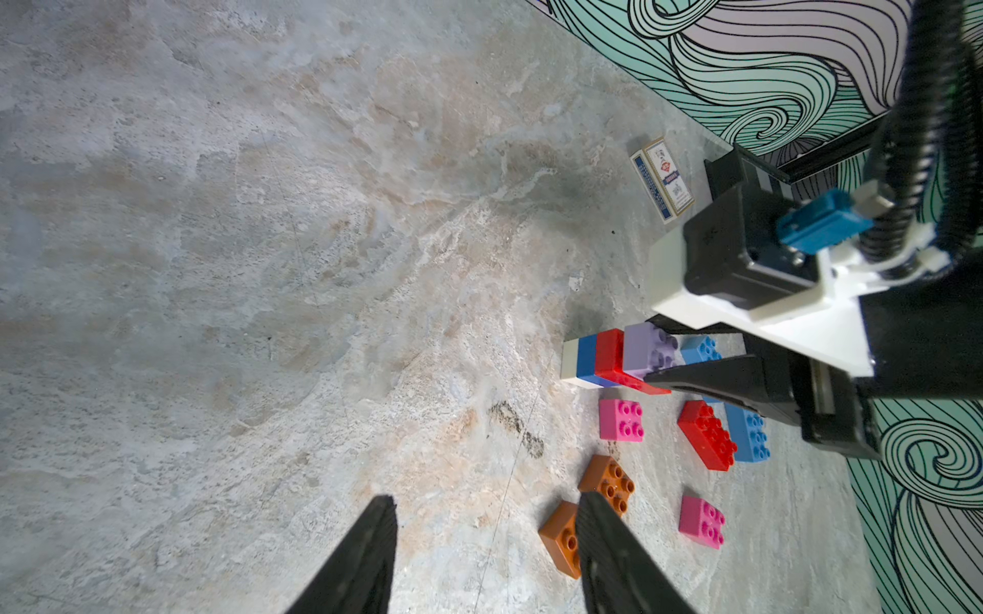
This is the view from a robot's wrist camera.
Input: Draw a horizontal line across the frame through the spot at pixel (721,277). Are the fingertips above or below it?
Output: below
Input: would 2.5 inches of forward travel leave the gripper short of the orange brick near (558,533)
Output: yes
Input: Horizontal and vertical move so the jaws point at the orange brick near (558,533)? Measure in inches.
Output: 2.0 inches right / 6.0 inches down
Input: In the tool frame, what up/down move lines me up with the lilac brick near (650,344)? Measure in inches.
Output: 1.6 inches down
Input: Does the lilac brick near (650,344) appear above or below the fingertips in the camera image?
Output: above
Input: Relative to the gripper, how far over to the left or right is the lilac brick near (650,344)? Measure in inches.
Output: 4.6 inches right
